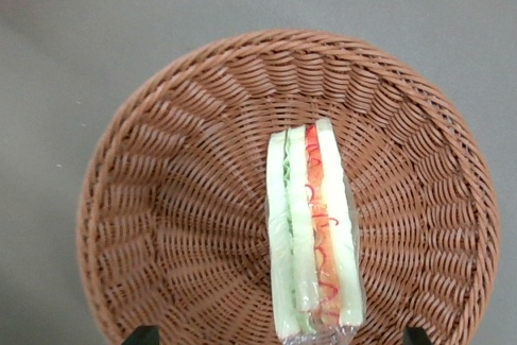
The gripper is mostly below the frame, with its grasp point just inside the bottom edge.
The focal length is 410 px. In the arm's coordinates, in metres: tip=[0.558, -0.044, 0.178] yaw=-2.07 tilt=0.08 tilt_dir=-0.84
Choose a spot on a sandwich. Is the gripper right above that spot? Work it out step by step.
Sandwich: pixel (315, 241)
Spot straight below the gripper: (289, 288)
Error right in the picture ≈ 0.015 m
Error up in the picture ≈ 0.023 m
Picture right, in the arm's axes = (cos(yaw), sin(yaw)) = (cos(-2.07), sin(-2.07)) = (-0.479, -0.878)
Picture up, in the arm's axes = (-sin(yaw), cos(yaw)) = (0.878, -0.479)
Move = error right × picture right + error up × picture up = 0.015 × (-0.479, -0.878) + 0.023 × (0.878, -0.479) = (0.013, -0.024) m
Target = tip + move = (0.558, -0.044) + (0.013, -0.024) = (0.571, -0.068) m
Distance to move = √(0.013² + (-0.024)²) = 0.027 m
Lined up (within 0.02 m)? 0.027 ≥ 0.02, so no
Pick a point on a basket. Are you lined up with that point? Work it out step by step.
Basket: pixel (174, 162)
Spot straight below the gripper: (289, 288)
Error right in the picture ≈ -0.092 m
Error up in the picture ≈ 0.068 m
Picture right, in the arm's axes = (cos(yaw), sin(yaw)) = (cos(-2.07), sin(-2.07)) = (-0.479, -0.878)
Picture up, in the arm's axes = (-sin(yaw), cos(yaw)) = (0.878, -0.479)
Move = error right × picture right + error up × picture up = -0.092 × (-0.479, -0.878) + 0.068 × (0.878, -0.479) = (0.104, 0.048) m
Target = tip + move = (0.558, -0.044) + (0.104, 0.048) = (0.662, 0.004) m
Distance to move = √(0.104² + 0.048²) = 0.115 m
Lined up (within 0.02 m)? 0.115 ≥ 0.02, so no
